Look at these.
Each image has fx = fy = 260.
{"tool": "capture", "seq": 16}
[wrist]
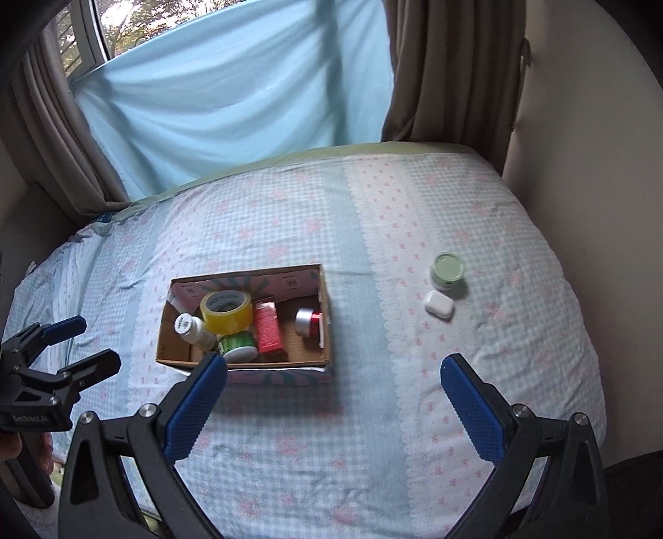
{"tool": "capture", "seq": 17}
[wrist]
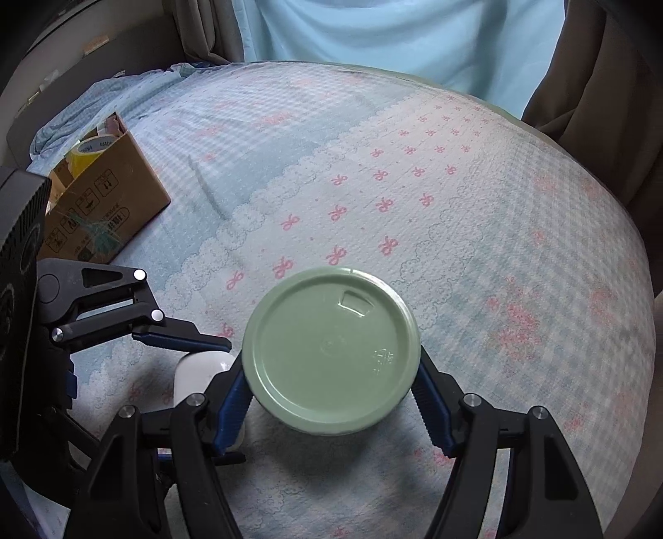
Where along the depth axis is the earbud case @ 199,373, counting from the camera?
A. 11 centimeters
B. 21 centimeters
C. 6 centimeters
A.
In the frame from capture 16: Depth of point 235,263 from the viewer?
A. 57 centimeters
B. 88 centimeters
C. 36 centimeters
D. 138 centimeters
A.
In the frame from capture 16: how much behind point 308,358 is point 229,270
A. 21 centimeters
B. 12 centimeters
B.
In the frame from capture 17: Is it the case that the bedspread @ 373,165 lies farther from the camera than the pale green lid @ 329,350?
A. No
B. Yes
B.
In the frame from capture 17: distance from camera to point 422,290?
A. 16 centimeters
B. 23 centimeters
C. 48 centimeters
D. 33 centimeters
A.
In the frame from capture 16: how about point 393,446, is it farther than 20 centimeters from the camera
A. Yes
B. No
A.
